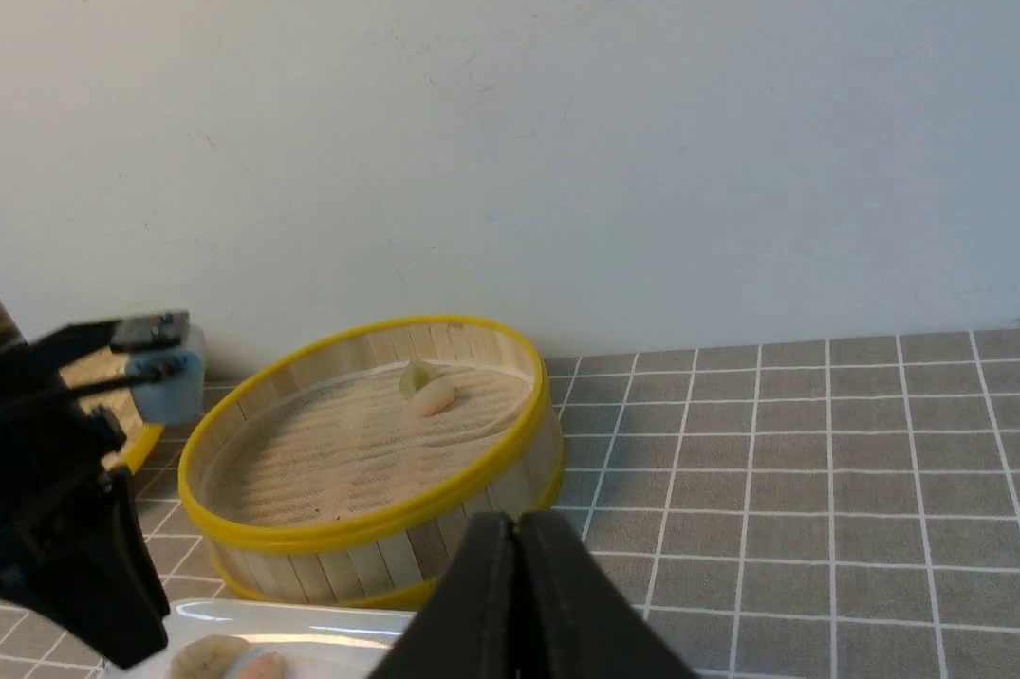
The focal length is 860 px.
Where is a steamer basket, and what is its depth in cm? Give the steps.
Location: (336, 486)
Opposite edges: (210, 554), (547, 381)
Size in the image = √((547 − 210)² + (554 − 381)²) = 379 px
Real size ≈ 24.3 cm
Distance = focal length × real size ÷ size in the image = 860 × 24.3 ÷ 379 = 55.1 cm
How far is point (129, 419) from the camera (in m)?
0.740
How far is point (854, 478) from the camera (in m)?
0.527
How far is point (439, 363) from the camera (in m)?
0.705
